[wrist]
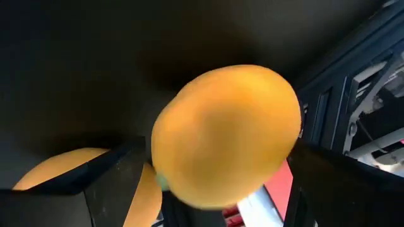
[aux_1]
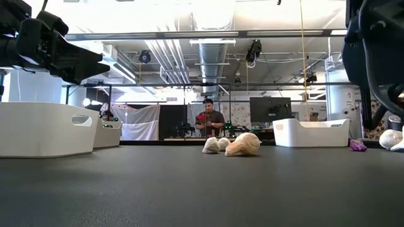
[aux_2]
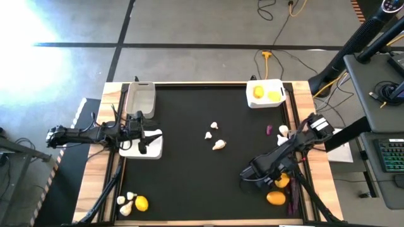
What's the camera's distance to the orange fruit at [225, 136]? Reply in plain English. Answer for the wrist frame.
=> From where the picture was taken, the orange fruit at [225, 136] is about 0.082 meters away.
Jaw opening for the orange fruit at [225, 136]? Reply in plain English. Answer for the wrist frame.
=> Side to side, the width of the orange fruit at [225, 136] is about 0.073 meters.
